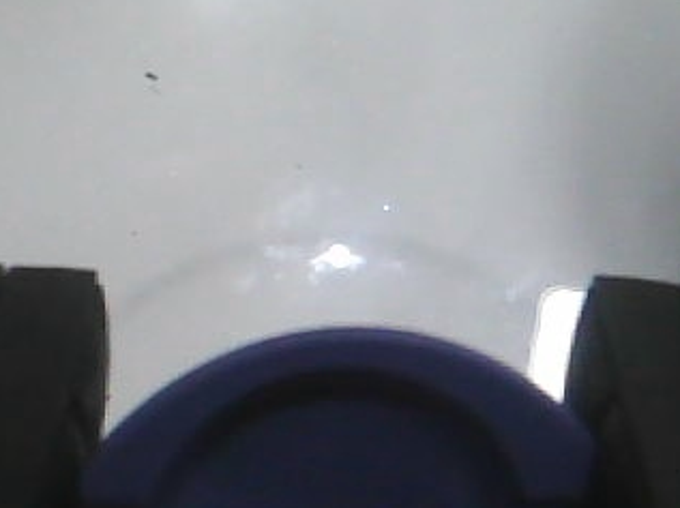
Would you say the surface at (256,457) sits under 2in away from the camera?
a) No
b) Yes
a) No
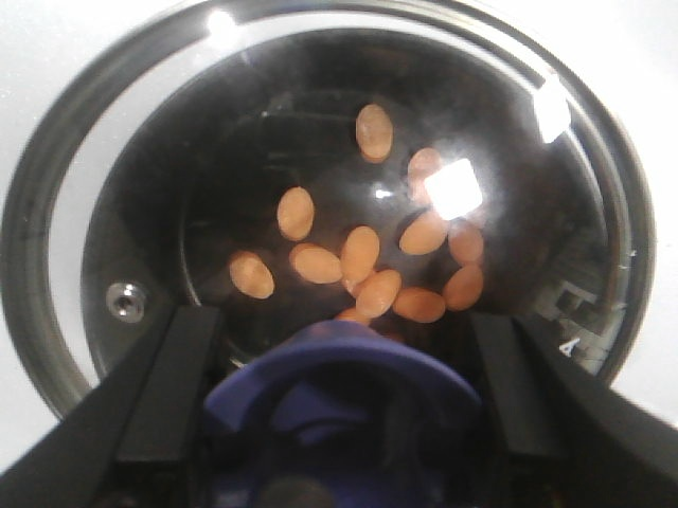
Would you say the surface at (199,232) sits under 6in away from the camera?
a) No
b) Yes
a) No
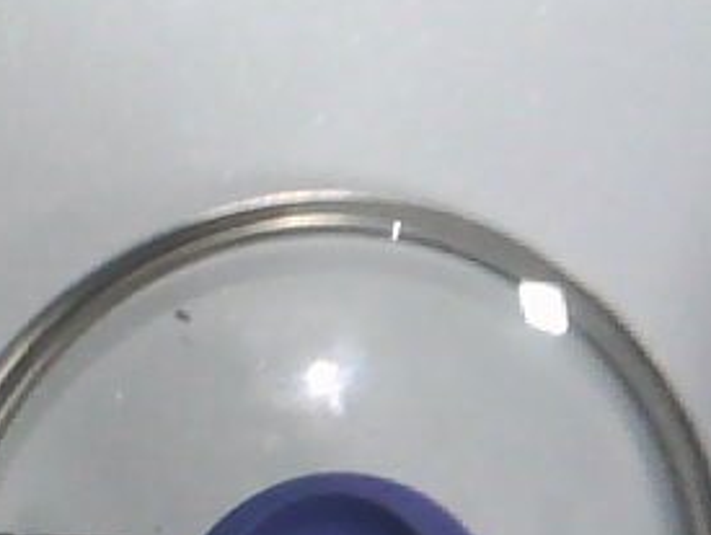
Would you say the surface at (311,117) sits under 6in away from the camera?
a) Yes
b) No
b) No
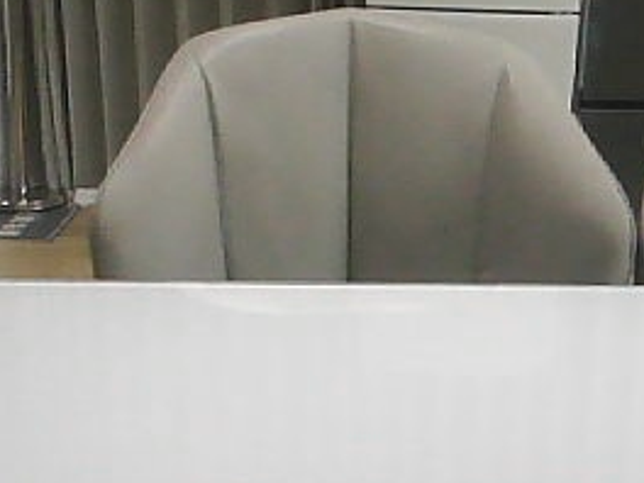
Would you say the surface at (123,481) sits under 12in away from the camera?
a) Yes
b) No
b) No
